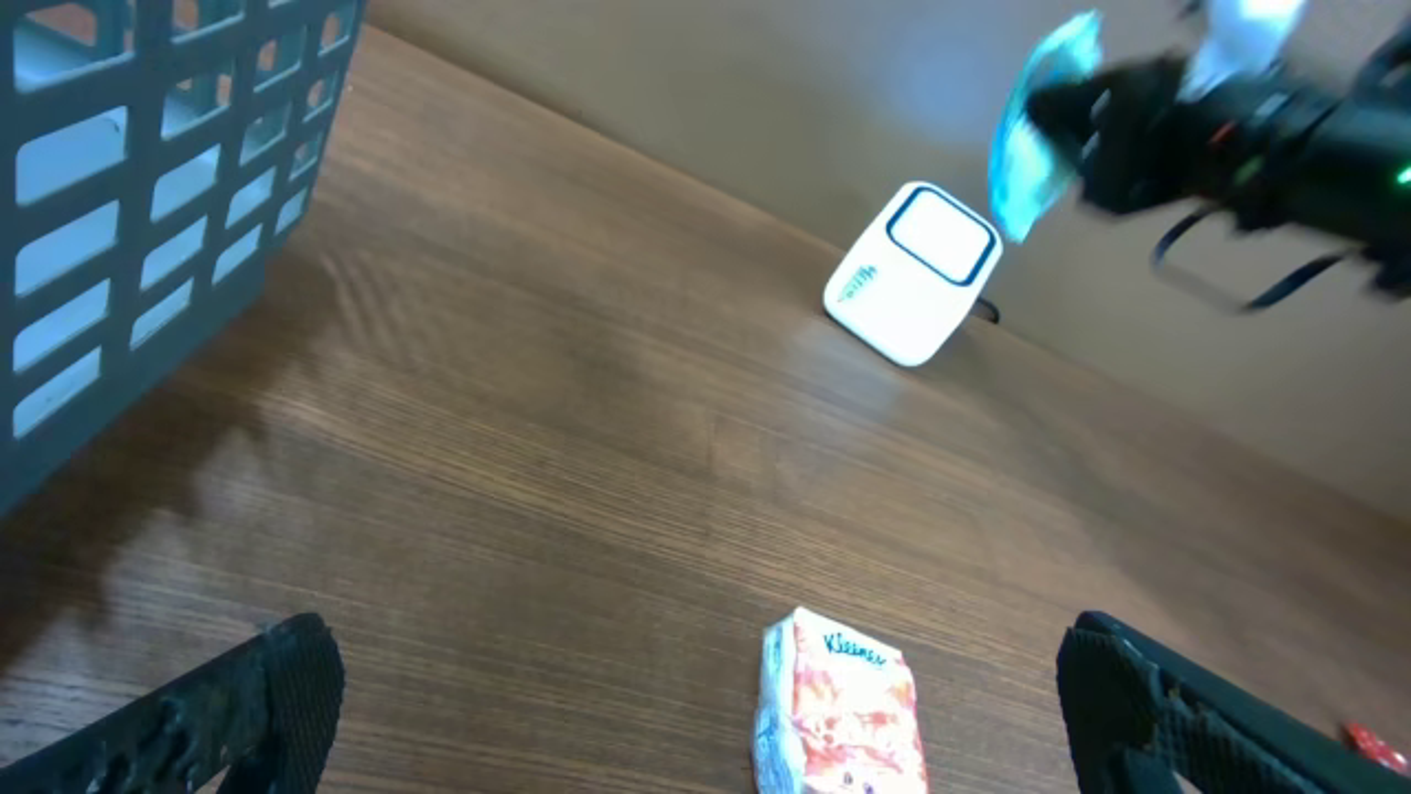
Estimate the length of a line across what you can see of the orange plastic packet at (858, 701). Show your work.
Real size ≈ 5.7 cm
Endpoints: (761, 701), (916, 701)
Size in pixels = 916 − 761 = 155 px
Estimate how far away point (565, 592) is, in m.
0.257
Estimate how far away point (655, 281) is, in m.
0.443
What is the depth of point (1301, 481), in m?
0.755
